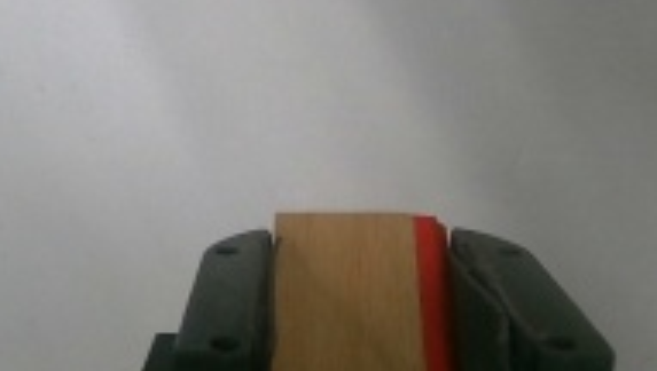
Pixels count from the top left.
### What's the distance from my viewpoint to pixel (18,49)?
0.186m

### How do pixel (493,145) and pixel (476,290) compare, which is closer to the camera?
pixel (476,290)

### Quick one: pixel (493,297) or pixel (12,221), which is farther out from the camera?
pixel (12,221)

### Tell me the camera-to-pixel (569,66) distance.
0.179m

